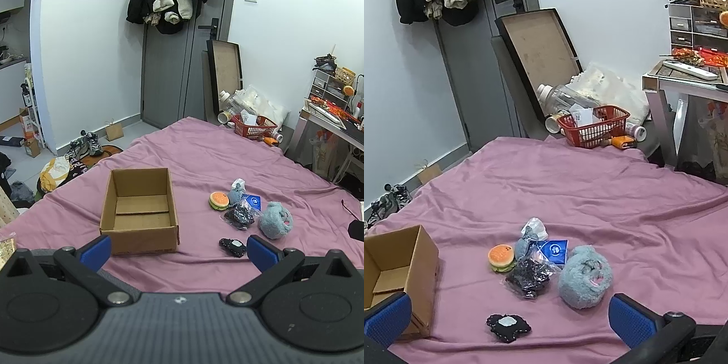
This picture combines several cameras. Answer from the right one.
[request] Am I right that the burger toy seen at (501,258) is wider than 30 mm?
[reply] Yes
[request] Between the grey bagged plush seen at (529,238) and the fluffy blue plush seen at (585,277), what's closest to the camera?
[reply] fluffy blue plush
